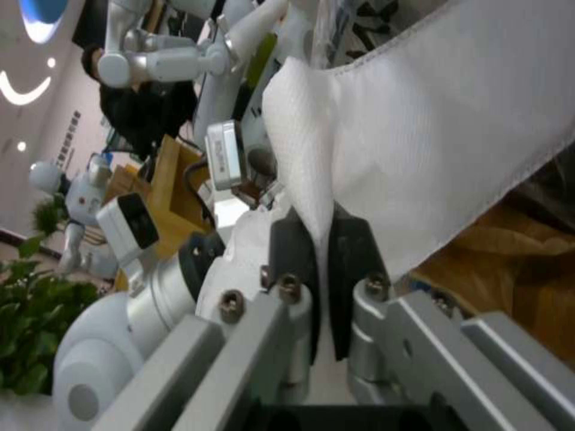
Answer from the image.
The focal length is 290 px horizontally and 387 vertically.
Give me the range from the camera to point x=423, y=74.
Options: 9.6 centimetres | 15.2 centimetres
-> 15.2 centimetres
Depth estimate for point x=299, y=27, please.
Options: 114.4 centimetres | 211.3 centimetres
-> 114.4 centimetres
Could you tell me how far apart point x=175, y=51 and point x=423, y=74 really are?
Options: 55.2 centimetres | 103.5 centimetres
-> 103.5 centimetres
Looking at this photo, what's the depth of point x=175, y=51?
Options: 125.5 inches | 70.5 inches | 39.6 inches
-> 39.6 inches
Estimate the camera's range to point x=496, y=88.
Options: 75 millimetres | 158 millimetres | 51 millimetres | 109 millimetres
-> 158 millimetres
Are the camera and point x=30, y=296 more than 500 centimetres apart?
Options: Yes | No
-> No
